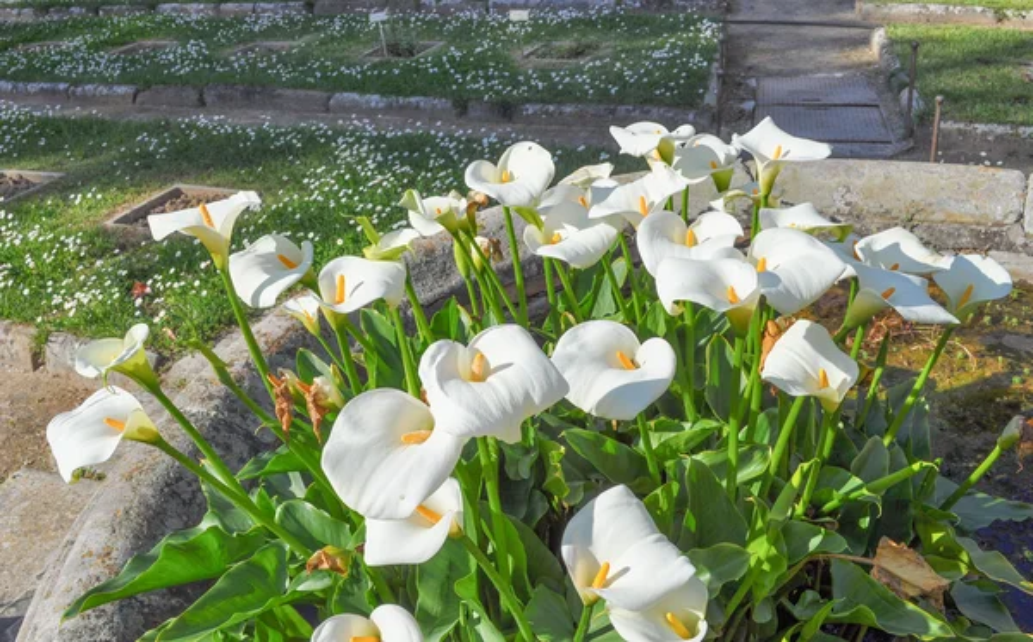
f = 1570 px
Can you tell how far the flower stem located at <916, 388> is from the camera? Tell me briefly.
The flower stem located at <916, 388> appears at a camera distance of 175.2 cm.
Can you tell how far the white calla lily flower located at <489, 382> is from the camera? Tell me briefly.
The white calla lily flower located at <489, 382> appears at a camera distance of 134.7 cm.
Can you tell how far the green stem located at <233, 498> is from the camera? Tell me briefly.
The green stem located at <233, 498> appears at a camera distance of 159.1 cm.
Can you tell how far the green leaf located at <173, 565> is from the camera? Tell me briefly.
The green leaf located at <173, 565> appears at a camera distance of 161.4 cm.
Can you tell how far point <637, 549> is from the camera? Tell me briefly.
Point <637, 549> appears at a camera distance of 137.7 cm.
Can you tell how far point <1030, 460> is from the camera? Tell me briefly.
Point <1030, 460> appears at a camera distance of 217.1 cm.
